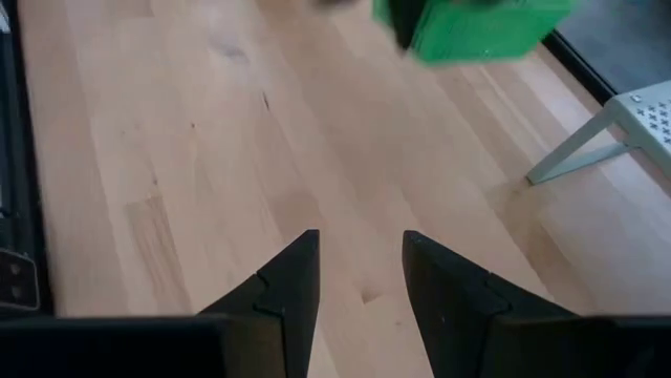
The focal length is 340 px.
Input: Quick one: lateral offset from the jaws to the bright green slotted basket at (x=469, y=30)?
Options: right: 10.2 centimeters | left: 10.2 centimeters
Output: right: 10.2 centimeters
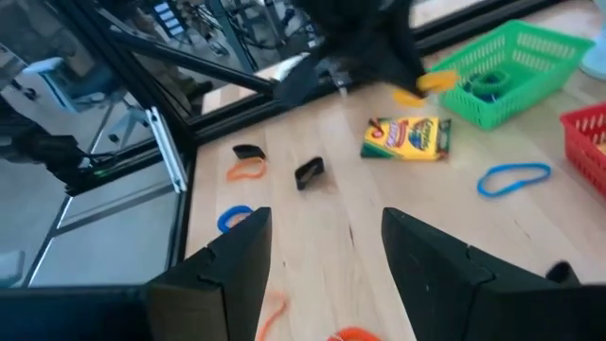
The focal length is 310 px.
Input: Quick one: lateral offset from the jaws to the printed cardboard crayon box at (x=413, y=138)?
Options: right: 13.9 centimeters | left: 13.9 centimeters
Output: right: 13.9 centimeters
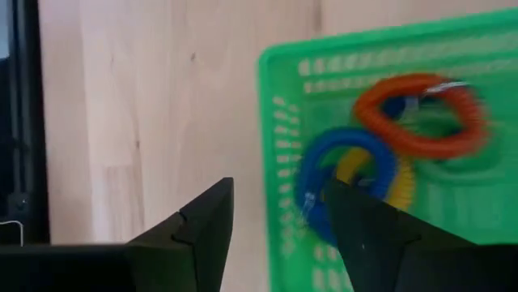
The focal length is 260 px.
Input: Quick one: lateral offset from the jaws to the bright green slotted basket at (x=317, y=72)?
Options: left: 2.4 centimeters | right: 2.4 centimeters
Output: right: 2.4 centimeters
